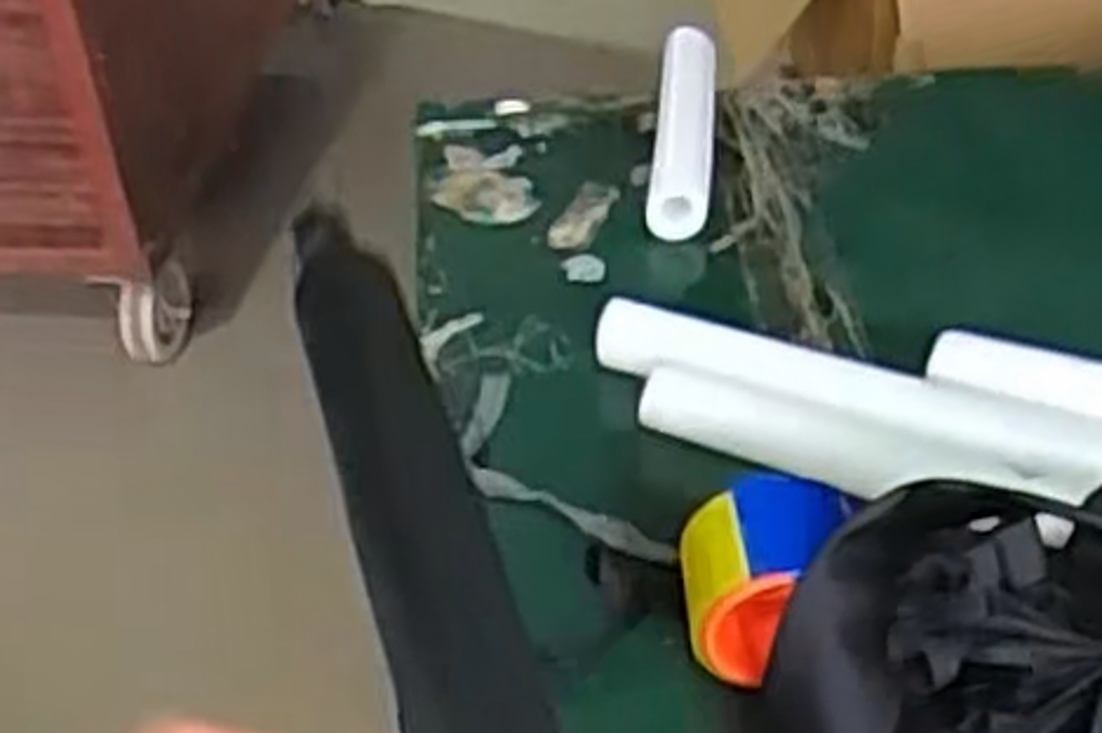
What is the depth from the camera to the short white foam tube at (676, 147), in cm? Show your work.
Edges: (696, 26), (672, 244)
Physical size across the view ≈ 16.8 cm
Size in the image = √((696 - 672)² + (244 - 26)²) = 219 px
Focal length ≈ 1600 px
Depth = focal length · physical size / size in the image = 1600 · 16.8 / 219 = 122.7 cm
